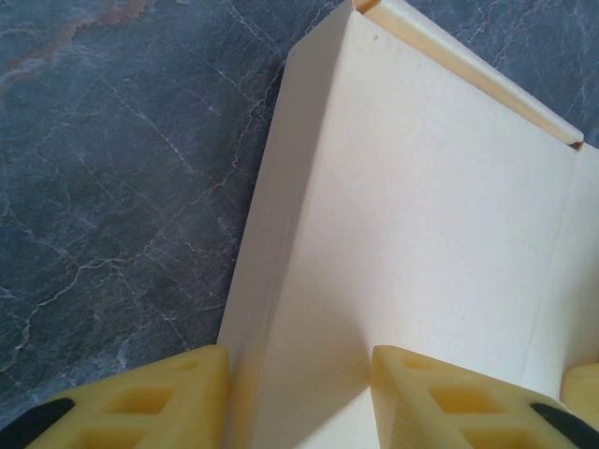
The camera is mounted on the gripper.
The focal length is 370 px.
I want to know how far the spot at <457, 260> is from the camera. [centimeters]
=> approximately 10.5 centimeters
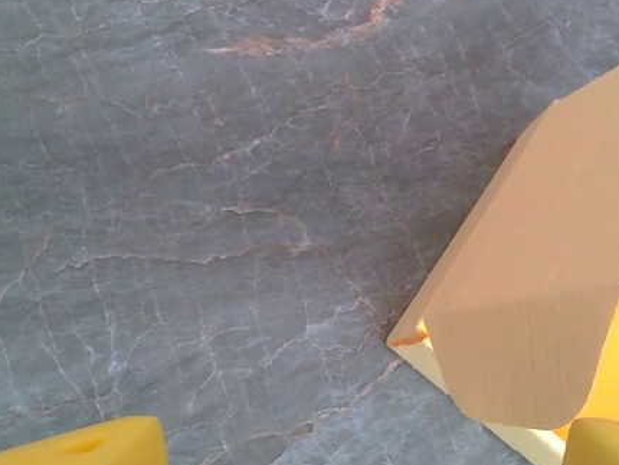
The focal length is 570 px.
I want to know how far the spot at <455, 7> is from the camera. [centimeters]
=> approximately 32.9 centimeters
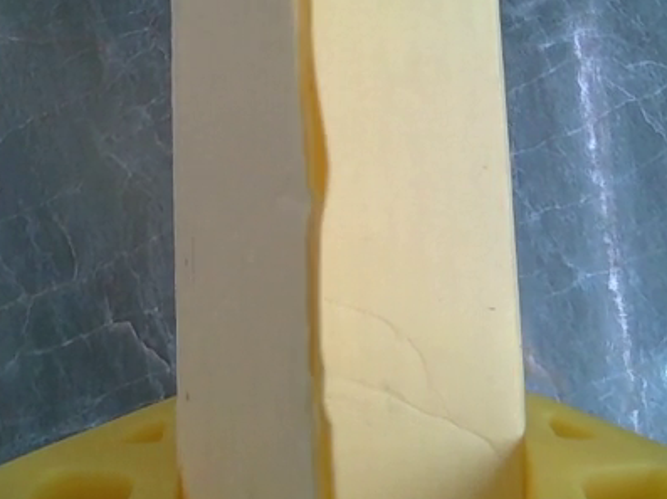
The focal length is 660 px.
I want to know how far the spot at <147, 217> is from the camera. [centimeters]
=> approximately 17.8 centimeters
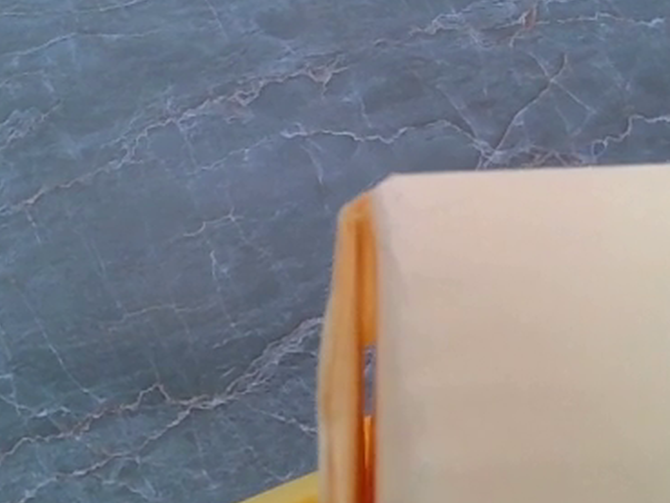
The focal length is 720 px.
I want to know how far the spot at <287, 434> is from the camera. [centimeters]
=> approximately 16.4 centimeters
